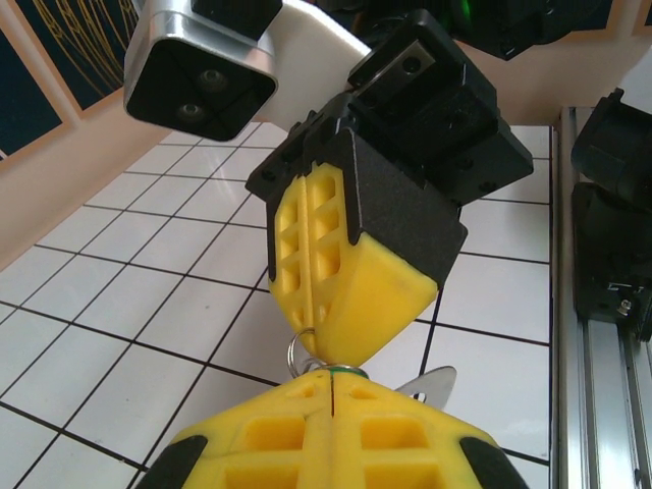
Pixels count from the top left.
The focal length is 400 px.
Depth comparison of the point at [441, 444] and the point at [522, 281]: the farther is the point at [522, 281].
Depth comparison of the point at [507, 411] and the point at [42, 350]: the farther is the point at [42, 350].
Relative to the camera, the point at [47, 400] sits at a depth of 39.6 centimetres.
